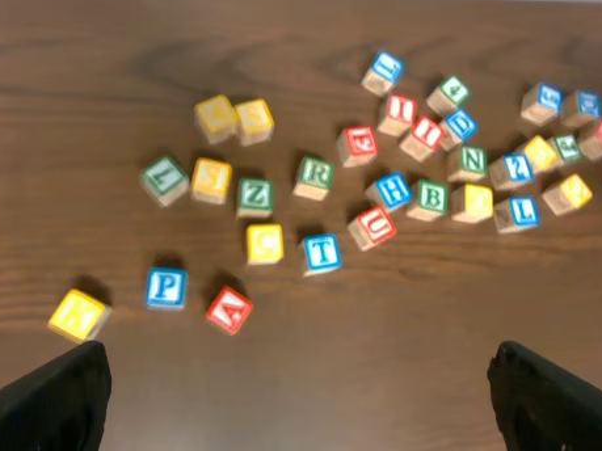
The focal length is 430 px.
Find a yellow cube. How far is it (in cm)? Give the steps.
Position in the image: (265, 252)
Opposite edges: (264, 224), (264, 264)
Size in pixels = 264 - 224 = 40 px
Actual size ~ 3.5 cm
Distance from the camera = focal length * actual size / size in pixels = 430 * 3.5 / 40 = 37.6 cm
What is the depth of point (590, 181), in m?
0.51
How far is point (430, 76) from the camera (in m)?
0.51
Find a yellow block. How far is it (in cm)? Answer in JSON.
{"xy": [255, 112], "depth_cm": 41.5}
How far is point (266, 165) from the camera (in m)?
0.44
